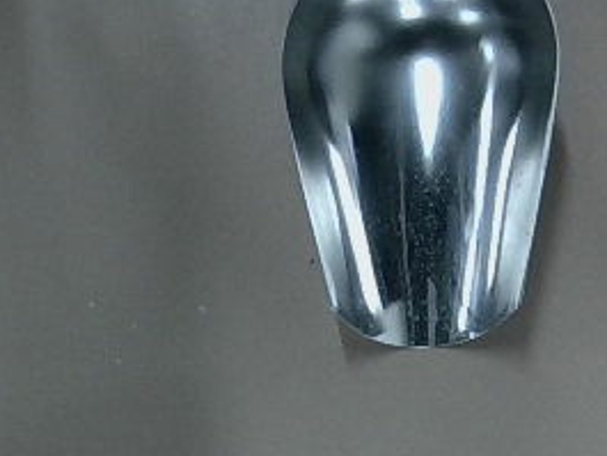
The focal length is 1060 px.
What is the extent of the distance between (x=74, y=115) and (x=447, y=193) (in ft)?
0.50

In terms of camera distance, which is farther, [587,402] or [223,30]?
[223,30]

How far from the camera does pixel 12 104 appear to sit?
0.43 meters

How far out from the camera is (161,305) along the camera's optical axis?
1.343ft

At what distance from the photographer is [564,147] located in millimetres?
405

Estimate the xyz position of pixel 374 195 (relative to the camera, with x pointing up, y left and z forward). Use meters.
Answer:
(0.011, -0.025, 0.381)

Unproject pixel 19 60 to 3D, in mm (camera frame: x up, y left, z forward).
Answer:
(66, 112, 432)

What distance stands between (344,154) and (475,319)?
7.5 centimetres

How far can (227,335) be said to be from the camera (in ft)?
1.33

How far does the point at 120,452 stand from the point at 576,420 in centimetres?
17.3

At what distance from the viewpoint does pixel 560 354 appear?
15.40 inches

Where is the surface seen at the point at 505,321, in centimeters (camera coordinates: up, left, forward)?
(-3.5, -7.6, 39.5)

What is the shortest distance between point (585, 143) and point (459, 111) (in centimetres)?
5.8

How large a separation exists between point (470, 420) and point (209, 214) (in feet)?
0.42

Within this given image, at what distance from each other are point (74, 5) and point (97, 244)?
96 mm

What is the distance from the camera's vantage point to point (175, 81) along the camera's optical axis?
0.42 m

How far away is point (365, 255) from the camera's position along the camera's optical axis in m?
0.38

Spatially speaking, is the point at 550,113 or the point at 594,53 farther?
the point at 594,53

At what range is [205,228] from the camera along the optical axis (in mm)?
413

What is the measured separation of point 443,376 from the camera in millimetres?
394

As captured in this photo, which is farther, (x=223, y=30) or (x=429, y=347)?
(x=223, y=30)
